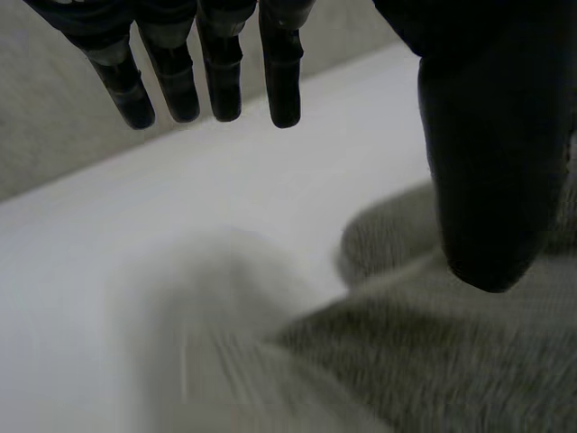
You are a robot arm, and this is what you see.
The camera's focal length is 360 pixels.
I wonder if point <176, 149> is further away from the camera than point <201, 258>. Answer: Yes
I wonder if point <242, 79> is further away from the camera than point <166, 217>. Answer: Yes
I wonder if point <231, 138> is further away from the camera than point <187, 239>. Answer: Yes
